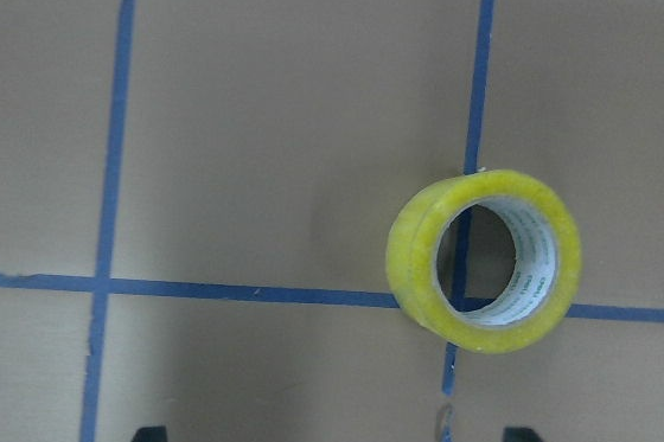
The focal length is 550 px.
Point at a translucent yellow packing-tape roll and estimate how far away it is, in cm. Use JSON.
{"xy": [536, 300], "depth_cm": 34.7}
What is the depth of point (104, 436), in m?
0.363
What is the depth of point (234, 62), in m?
0.365
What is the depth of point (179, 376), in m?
0.367
